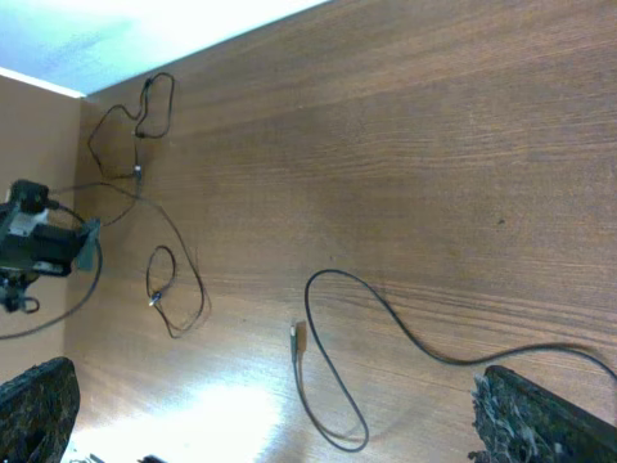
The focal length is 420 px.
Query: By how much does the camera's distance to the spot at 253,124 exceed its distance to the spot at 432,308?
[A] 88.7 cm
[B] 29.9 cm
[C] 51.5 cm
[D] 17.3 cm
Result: [D] 17.3 cm
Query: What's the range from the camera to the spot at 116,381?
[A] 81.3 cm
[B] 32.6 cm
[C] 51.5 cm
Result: [A] 81.3 cm
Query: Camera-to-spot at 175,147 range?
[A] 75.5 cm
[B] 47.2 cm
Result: [A] 75.5 cm
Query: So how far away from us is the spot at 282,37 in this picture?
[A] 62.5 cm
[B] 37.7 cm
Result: [A] 62.5 cm
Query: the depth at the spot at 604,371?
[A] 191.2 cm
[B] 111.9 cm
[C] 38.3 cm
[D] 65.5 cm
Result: [C] 38.3 cm
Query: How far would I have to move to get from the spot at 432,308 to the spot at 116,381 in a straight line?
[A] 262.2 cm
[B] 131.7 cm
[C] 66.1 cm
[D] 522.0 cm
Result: [C] 66.1 cm
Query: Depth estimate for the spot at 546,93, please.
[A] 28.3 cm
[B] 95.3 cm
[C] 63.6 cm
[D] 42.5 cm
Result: [D] 42.5 cm
